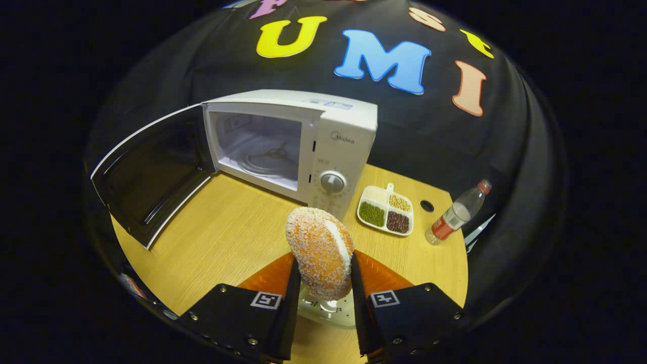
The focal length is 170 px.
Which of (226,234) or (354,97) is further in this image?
(354,97)

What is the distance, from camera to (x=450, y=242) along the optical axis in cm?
33.7

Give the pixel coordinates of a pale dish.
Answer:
(326, 311)

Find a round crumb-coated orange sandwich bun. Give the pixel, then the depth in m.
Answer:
(321,253), 0.116 m

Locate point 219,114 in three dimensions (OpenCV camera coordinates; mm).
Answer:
(-284, -219, 330)

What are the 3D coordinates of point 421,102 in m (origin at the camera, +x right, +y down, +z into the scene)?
(0.357, -0.345, 0.441)

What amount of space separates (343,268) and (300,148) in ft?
0.730

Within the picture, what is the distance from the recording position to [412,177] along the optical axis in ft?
2.073

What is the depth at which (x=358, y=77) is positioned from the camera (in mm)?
450

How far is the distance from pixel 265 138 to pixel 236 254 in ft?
1.451

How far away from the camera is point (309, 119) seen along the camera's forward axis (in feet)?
0.728

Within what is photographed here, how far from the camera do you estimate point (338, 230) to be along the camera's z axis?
130 mm

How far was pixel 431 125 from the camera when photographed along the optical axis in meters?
0.478

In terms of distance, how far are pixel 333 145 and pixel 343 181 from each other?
2.74 inches

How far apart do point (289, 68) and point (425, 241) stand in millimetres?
811

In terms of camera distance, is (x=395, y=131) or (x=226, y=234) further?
(x=395, y=131)

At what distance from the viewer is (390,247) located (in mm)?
327

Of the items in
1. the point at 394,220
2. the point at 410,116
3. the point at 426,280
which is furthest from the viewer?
the point at 410,116

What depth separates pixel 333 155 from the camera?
23.5cm
